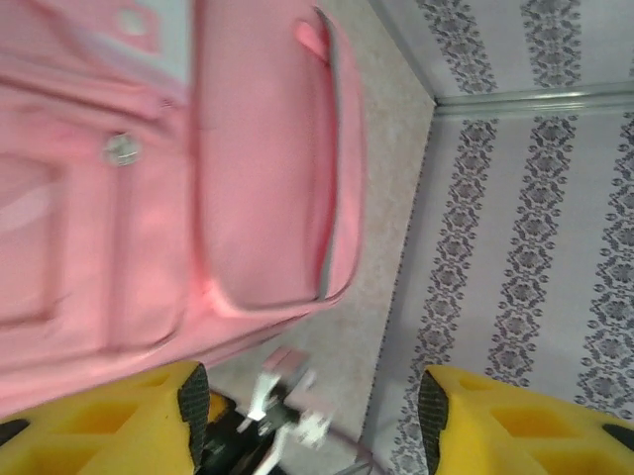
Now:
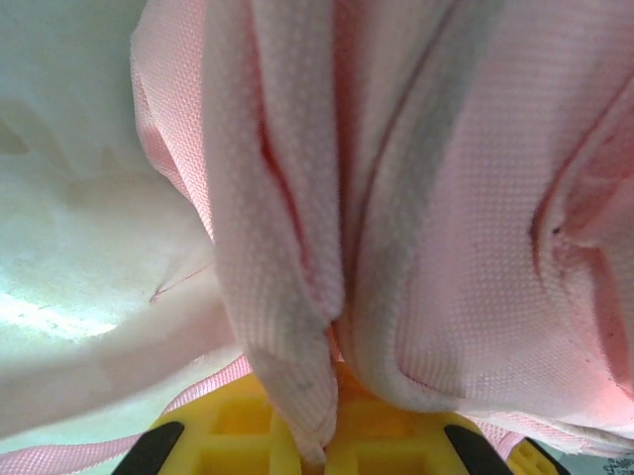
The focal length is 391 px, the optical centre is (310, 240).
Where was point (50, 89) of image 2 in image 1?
out of view
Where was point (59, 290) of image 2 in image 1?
out of view
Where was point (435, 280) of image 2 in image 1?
out of view
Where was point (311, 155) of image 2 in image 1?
out of view
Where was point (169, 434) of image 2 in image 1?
on the gripper
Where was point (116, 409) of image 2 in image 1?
out of view
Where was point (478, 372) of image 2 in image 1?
out of view
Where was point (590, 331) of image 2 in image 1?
out of view
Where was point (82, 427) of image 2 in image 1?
out of view
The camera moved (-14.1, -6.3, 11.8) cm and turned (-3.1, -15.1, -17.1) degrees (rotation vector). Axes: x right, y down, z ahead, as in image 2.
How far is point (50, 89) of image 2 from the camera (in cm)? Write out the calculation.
Match in image 1: out of view, so can't triangulate
Depth by eye ≈ 9.3 cm
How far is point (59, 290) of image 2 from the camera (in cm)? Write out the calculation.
Match in image 1: out of view, so can't triangulate
Depth by eye ≈ 11.1 cm
